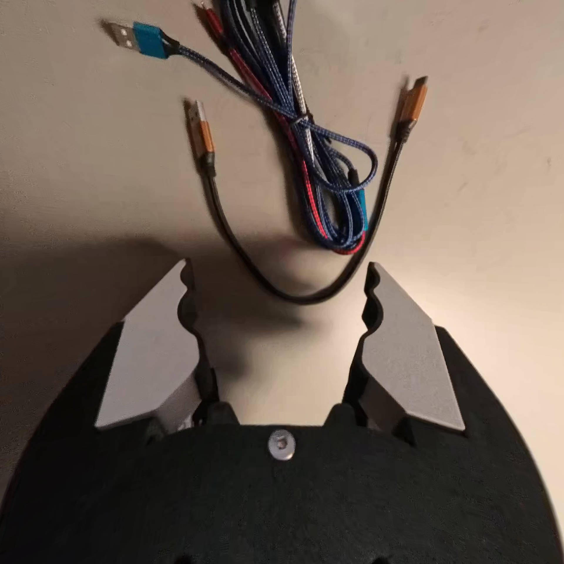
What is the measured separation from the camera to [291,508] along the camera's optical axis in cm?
4.2

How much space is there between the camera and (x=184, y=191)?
0.510ft

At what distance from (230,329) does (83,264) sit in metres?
0.104

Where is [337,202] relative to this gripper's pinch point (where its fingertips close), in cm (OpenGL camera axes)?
(4.1, 4.2, -1.2)

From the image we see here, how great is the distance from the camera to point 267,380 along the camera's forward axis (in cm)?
17.2

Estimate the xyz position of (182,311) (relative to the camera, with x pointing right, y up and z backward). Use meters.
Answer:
(-0.040, -0.012, -0.094)

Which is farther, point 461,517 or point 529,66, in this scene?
point 529,66

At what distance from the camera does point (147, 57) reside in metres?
0.146

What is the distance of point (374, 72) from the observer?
0.520ft

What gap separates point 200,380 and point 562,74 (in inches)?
11.92

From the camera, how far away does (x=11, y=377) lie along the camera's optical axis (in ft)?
0.511

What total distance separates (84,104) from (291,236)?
15.1 cm

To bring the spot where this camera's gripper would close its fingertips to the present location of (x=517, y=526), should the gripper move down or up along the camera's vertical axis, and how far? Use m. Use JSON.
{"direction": "down", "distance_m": 0.059}

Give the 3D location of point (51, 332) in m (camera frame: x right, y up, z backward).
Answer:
(-0.152, -0.033, -0.156)

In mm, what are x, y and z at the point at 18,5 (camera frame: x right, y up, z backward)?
(-152, 160, -137)

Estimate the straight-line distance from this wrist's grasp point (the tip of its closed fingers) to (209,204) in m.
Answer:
0.061

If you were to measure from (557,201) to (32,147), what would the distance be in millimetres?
362

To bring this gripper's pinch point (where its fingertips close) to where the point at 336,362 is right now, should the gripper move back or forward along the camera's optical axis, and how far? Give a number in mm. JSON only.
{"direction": "forward", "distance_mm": 22}

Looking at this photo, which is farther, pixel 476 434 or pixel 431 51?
pixel 431 51

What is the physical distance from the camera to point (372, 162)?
153 mm

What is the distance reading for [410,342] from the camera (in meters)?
0.082

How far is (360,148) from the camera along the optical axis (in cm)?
14.5

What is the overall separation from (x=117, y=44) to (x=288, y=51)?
105 mm

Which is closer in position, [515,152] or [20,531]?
[20,531]

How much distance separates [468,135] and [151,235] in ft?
0.757
